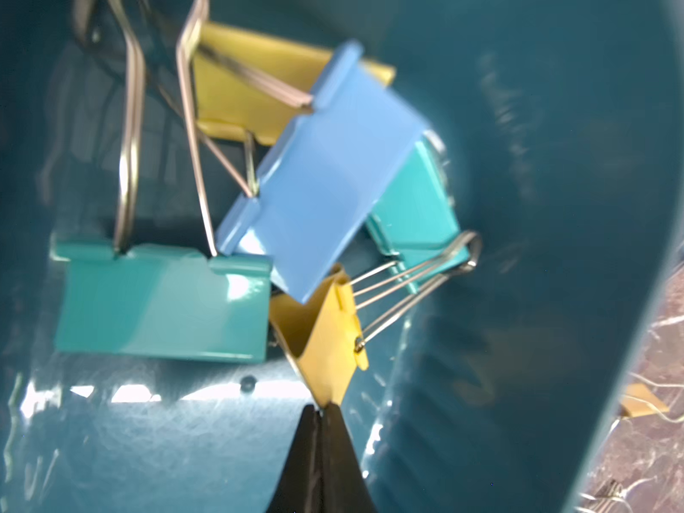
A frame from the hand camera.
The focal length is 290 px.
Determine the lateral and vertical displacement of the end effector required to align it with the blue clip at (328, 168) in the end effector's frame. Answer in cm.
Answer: Right 0.2 cm and up 7.4 cm
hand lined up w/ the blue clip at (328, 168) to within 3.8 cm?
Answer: No
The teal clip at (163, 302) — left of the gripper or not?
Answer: Yes
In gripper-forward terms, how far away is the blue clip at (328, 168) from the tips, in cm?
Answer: 1.2 cm
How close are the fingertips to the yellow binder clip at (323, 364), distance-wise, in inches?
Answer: 0.7 in
